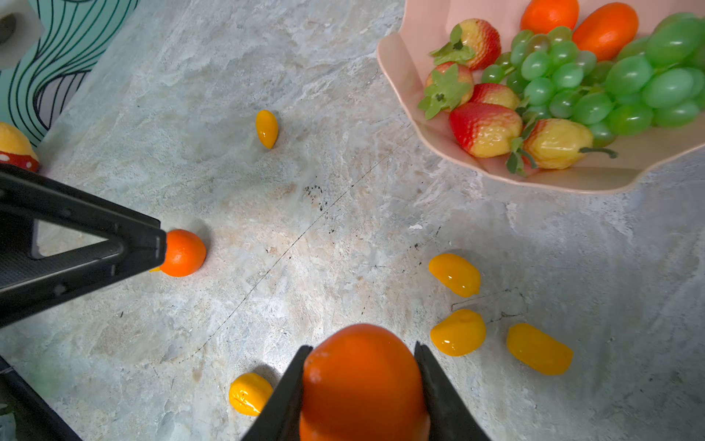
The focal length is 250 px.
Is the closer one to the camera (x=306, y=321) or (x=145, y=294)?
(x=306, y=321)

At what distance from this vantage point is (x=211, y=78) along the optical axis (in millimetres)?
344

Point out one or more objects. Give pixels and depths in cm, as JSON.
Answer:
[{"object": "shell-shaped peach-pink fruit bowl", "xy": [404, 57], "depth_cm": 22.1}]

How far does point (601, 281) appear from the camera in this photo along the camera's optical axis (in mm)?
188

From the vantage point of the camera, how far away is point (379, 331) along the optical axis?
83mm

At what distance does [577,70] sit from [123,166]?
1.629ft

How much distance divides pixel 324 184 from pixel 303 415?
0.206 meters

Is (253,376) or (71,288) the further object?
(253,376)

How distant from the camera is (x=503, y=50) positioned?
0.250m

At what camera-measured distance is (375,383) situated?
0.071 m

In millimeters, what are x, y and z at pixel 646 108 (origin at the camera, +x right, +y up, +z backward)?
(171, 61, -147)

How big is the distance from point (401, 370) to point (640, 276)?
0.225m

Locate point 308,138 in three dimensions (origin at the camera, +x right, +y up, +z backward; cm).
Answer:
(-5.7, 8.4, -28.0)

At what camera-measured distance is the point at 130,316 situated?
10.28 inches

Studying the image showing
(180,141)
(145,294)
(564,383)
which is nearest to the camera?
(564,383)

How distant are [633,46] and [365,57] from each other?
23.2 cm

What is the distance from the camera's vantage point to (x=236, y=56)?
34.6 centimetres

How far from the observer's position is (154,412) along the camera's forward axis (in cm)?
22.7
